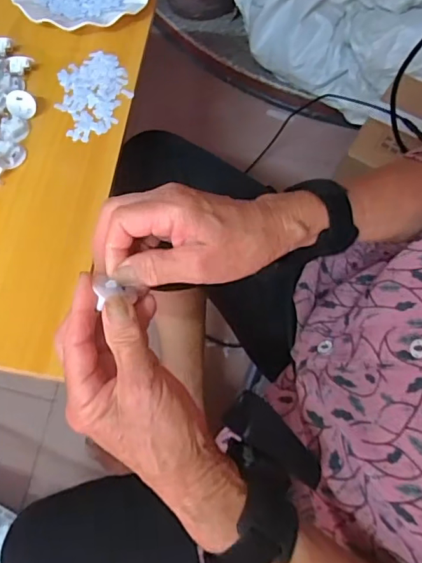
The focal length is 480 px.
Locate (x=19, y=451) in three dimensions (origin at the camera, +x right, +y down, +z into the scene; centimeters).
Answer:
(-31.7, 25.8, 84.1)

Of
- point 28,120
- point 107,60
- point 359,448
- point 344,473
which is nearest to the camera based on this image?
point 359,448

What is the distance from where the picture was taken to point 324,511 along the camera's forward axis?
43.5 centimetres

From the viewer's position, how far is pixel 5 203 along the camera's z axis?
0.44m

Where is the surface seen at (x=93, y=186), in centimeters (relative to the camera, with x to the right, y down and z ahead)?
(-11.9, -9.7, 46.6)

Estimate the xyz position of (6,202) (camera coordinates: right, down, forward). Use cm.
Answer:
(-19.8, -7.7, 43.8)

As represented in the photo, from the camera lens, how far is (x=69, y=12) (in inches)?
21.14

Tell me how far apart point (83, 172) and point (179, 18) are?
917 mm

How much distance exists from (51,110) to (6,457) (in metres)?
0.59

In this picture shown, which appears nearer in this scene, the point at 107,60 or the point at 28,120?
the point at 28,120

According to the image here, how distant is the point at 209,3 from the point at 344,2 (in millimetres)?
321

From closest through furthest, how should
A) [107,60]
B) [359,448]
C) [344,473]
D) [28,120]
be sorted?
[359,448]
[344,473]
[28,120]
[107,60]

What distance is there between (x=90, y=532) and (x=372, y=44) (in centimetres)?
91.2

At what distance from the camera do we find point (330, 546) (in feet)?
1.18

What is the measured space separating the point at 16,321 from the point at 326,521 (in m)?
0.28

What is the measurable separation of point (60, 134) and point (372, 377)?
356 millimetres

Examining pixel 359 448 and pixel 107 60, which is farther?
pixel 107 60

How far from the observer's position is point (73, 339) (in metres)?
0.33

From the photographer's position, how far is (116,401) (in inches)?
13.03

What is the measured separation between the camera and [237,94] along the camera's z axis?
1291mm

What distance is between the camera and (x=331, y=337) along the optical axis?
43.5 centimetres

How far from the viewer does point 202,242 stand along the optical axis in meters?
0.32
